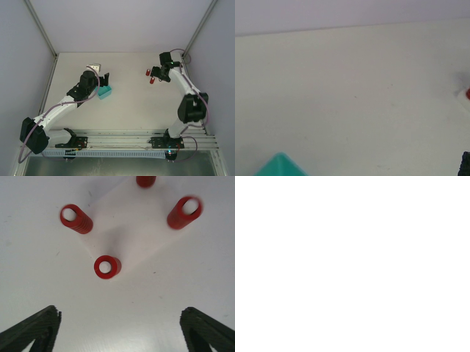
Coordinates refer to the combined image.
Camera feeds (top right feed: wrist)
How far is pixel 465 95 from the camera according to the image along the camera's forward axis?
469mm

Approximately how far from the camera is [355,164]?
358 millimetres

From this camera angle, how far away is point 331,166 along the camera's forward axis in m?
0.35

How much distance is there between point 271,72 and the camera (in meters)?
0.45

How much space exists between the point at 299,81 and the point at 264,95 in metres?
0.07

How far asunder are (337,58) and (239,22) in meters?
0.21

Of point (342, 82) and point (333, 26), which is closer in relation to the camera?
point (342, 82)

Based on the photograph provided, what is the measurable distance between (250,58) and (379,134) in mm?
279

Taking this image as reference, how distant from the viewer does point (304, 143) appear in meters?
0.37

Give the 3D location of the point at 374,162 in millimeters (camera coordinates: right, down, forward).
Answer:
(32, 109, 365)

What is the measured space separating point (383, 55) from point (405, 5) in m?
0.15

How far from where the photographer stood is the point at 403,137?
0.40 m

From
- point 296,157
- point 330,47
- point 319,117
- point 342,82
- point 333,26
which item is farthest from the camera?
point 333,26

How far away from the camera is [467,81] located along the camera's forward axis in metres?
0.51

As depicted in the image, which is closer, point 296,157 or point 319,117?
point 296,157

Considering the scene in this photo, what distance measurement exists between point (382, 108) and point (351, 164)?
118 millimetres

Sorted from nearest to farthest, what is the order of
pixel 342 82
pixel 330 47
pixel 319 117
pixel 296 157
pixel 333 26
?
pixel 296 157 → pixel 319 117 → pixel 342 82 → pixel 330 47 → pixel 333 26

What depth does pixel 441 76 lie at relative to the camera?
51.0cm

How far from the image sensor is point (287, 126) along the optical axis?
0.38 metres

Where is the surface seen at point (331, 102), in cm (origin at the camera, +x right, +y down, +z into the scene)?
(-3.5, 2.5, 42.4)

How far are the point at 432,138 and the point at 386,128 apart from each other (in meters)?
0.08

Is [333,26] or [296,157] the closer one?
[296,157]

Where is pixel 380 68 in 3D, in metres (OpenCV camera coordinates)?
(0.055, -0.039, 0.497)
